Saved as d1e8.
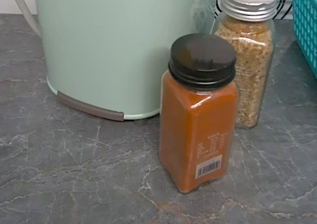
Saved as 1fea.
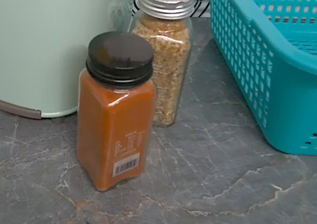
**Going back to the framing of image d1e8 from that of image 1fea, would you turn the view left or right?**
left

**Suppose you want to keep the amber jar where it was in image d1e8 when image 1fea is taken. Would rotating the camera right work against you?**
yes

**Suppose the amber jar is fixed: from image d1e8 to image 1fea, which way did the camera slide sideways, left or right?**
right

